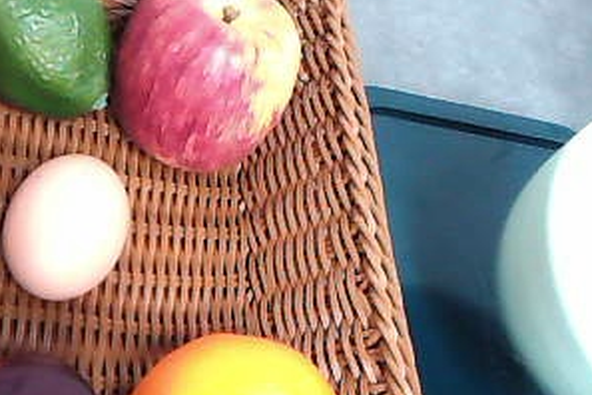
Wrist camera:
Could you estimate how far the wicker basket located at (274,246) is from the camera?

about 14.7 in

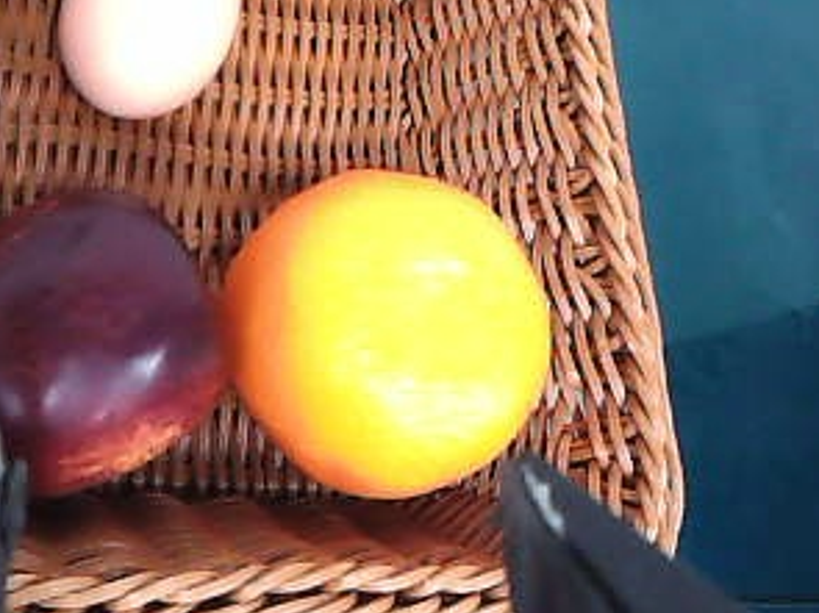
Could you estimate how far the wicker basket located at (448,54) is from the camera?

about 14.4 in

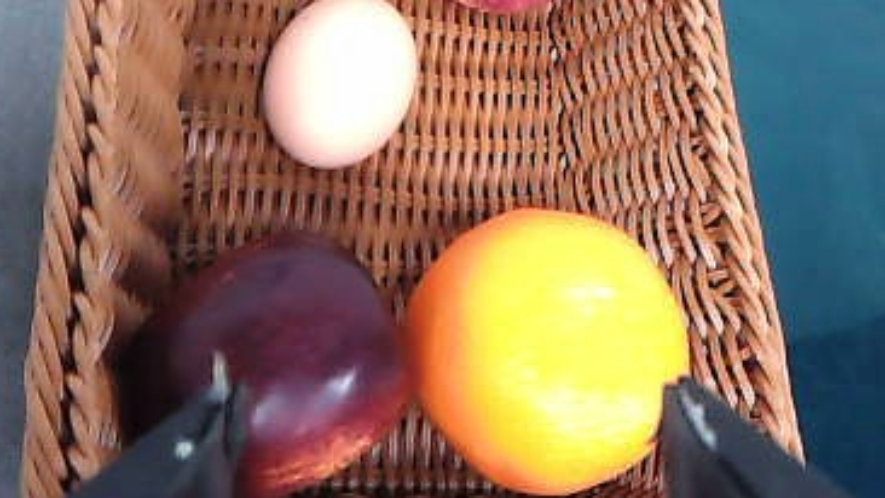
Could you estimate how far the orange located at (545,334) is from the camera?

about 10.9 in

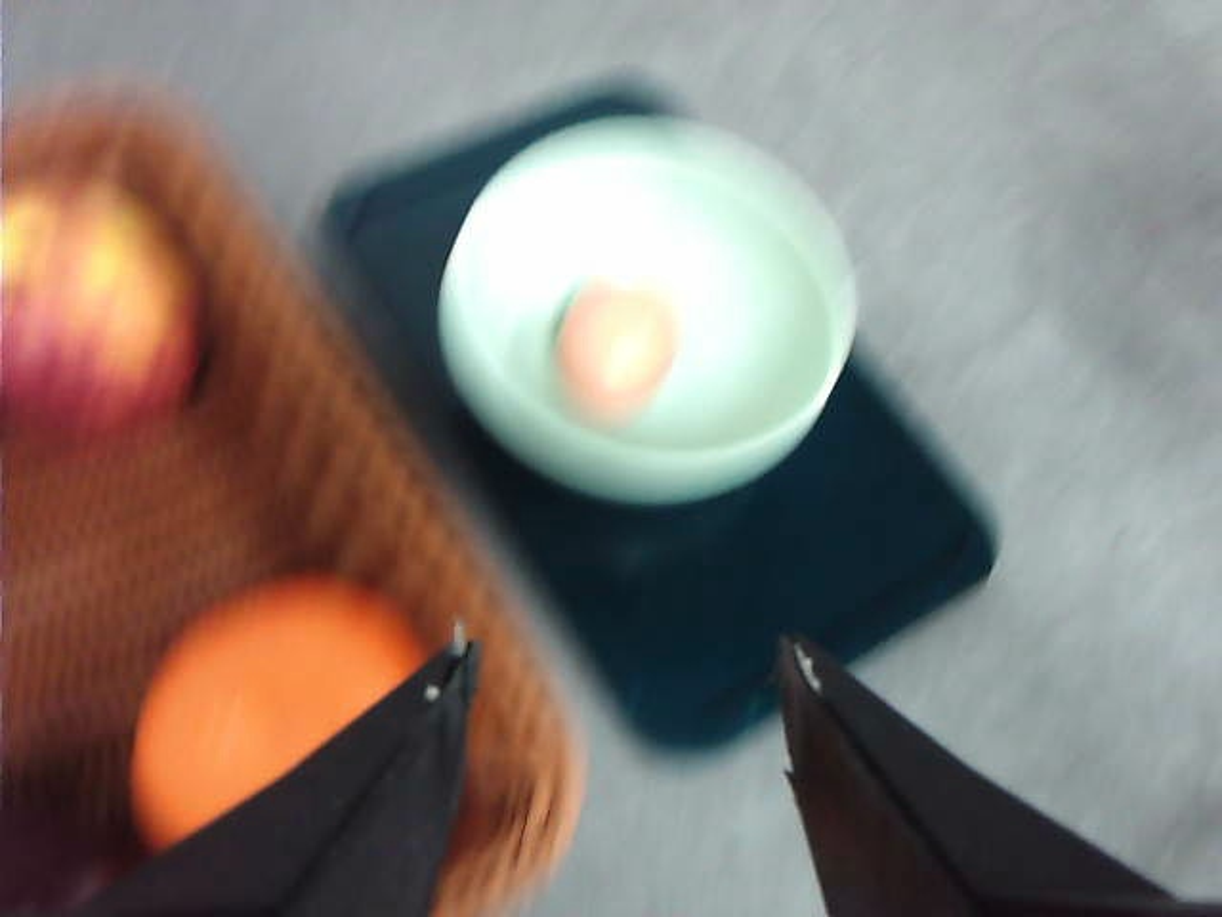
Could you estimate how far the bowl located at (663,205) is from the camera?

about 13.6 in

